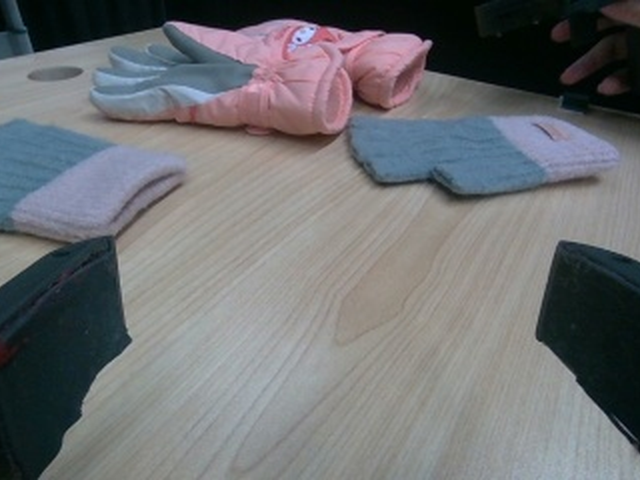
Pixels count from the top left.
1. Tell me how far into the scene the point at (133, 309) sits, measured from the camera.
~0.170 m
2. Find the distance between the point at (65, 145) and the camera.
~0.261 m
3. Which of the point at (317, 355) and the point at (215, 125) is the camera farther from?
The point at (215, 125)
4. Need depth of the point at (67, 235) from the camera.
~0.198 m
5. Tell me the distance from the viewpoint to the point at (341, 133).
~0.324 m
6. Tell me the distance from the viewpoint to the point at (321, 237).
~0.219 m
